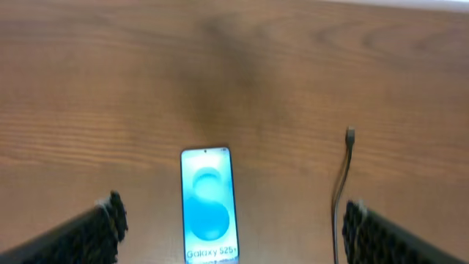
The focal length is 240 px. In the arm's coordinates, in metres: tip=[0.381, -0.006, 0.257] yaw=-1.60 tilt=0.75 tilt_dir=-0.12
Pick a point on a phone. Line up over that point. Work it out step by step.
Phone: at (207, 189)
Where the gripper would land: (219, 206)
Gap right in the image ≈ -0.017 m
Gap up in the image ≈ 0.023 m
Image right, in the arm's axes = (cos(yaw), sin(yaw)) = (cos(-1.60), sin(-1.60)) = (-0.029, -1.000)
Image up, in the arm's axes = (-sin(yaw), cos(yaw)) = (1.000, -0.029)
Move = gap right * image right + gap up * image up = -0.017 * (-0.029, -1.000) + 0.023 * (1.000, -0.029) = (0.023, 0.016) m
Target = tip + move = (0.381, -0.006) + (0.023, 0.016) = (0.404, 0.010) m
Length of the move = sqrt(0.023^2 + 0.016^2) = 0.028 m
Already lined up (within 0.02 m)? 0.028 >= 0.02, so no
